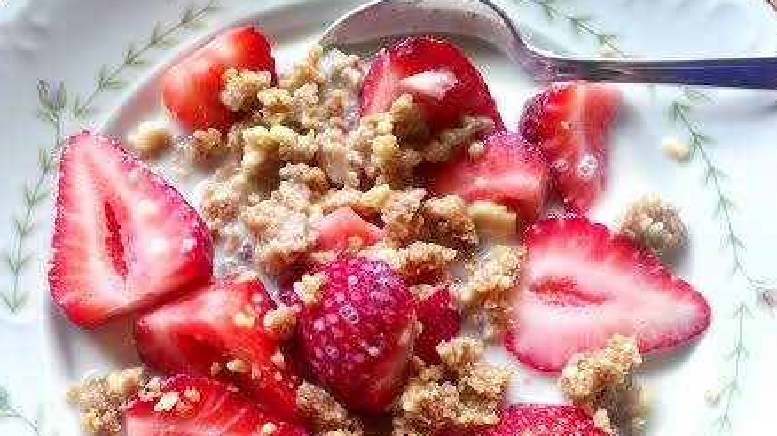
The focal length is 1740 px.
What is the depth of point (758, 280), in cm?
33.2
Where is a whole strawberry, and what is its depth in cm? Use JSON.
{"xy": [357, 330], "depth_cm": 31.3}
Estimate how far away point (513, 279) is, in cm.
33.1
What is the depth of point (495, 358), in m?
0.33
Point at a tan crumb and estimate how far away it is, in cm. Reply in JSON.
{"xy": [105, 401], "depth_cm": 32.7}
